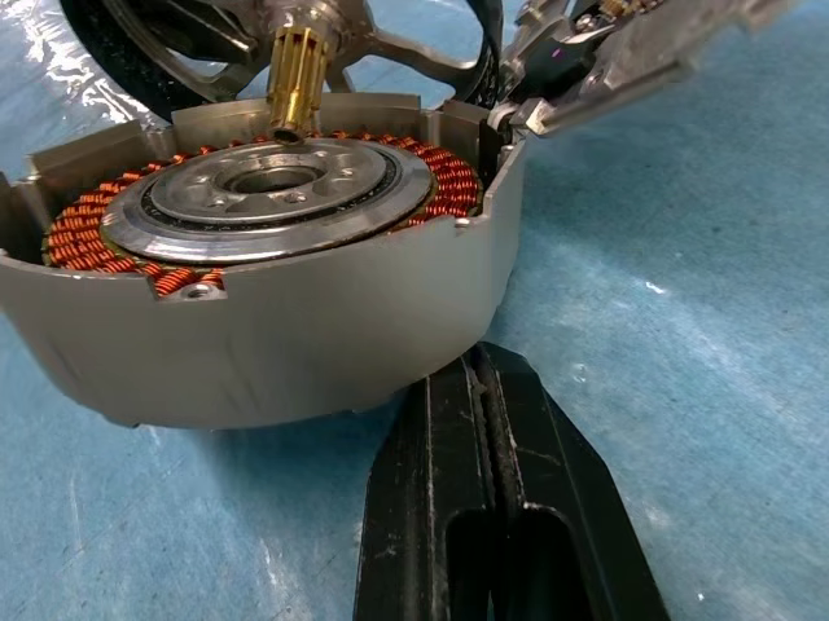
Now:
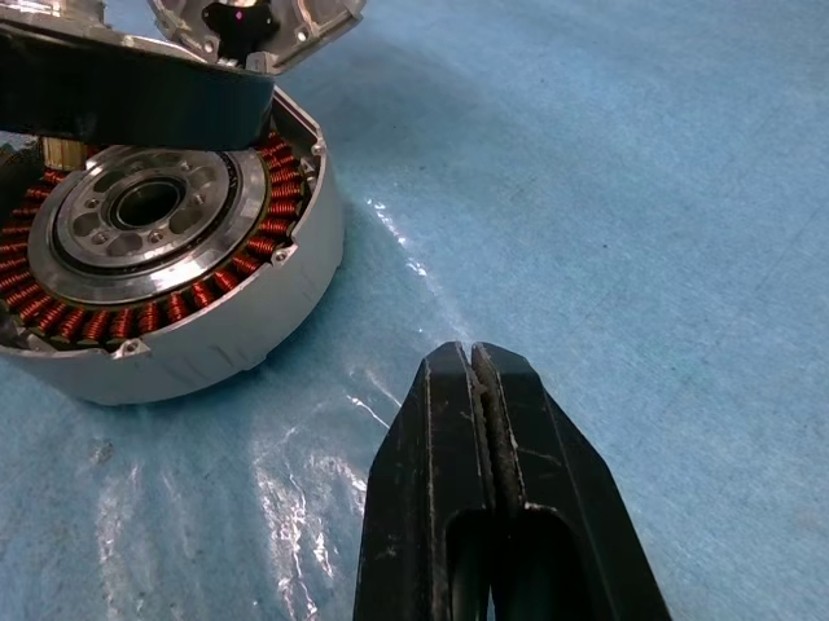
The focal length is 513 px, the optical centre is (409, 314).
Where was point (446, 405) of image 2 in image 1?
on the gripper
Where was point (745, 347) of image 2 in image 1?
out of view
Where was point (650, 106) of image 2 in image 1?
out of view
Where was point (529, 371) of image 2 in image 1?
on the gripper
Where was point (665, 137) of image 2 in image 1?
out of view
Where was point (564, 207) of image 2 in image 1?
out of view
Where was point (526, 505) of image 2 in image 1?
on the gripper
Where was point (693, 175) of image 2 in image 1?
out of view
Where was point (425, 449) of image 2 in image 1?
on the gripper
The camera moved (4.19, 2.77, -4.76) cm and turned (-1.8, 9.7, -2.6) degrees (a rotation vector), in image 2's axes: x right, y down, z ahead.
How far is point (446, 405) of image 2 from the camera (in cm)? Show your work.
Match in image 1: it moves with the camera, so can't triangulate
Depth ≈ 7.1 cm
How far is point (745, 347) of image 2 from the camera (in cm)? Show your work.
Match in image 1: out of view, so can't triangulate
Depth ≈ 11.6 cm
